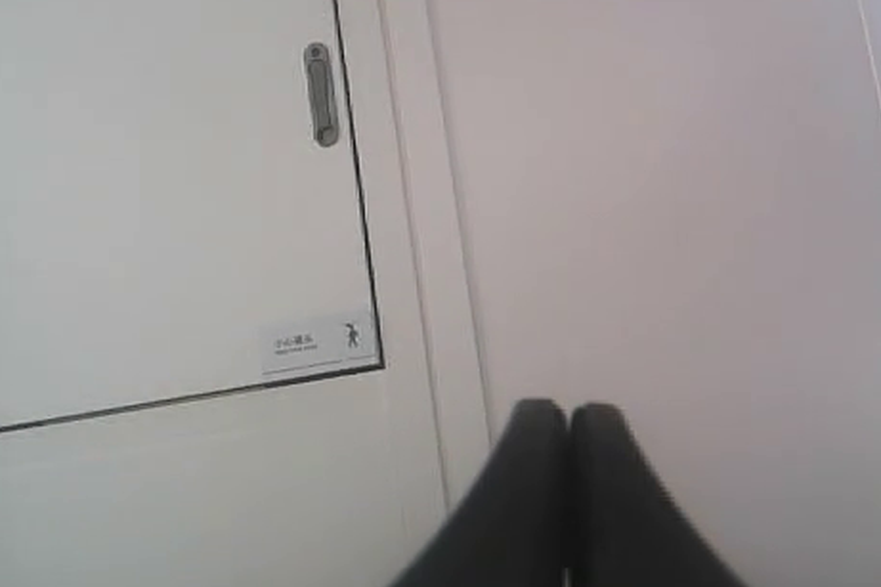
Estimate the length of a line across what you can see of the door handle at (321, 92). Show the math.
True span ~ 13.2 cm
Edge pixels: (314, 42), (329, 146)
Apparent span = sqrt((329 - 314)**2 + (146 - 42)**2) = 105 px
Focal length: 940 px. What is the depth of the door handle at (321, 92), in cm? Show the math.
Distance = focal length * true span / apparent span = 940 * 13.2 / 105 = 118.2 cm
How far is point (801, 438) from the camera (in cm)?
110.4
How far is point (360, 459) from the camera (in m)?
1.113
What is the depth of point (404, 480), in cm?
111.0
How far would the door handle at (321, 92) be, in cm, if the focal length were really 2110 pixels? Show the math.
Distance = focal length * true span / apparent span = 2110 * 13.2 / 105 = 265.3 cm
